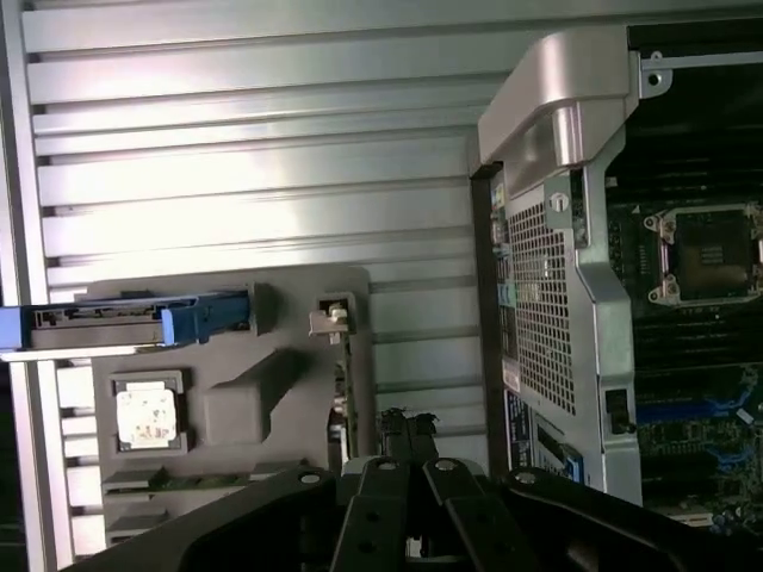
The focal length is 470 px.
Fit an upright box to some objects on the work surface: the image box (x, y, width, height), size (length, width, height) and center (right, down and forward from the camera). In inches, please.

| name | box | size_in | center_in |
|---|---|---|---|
| silver computer case | [478, 26, 163, 477] | [8.0, 1.9, 6.6] | [3.9, -0.4, 11.3] |

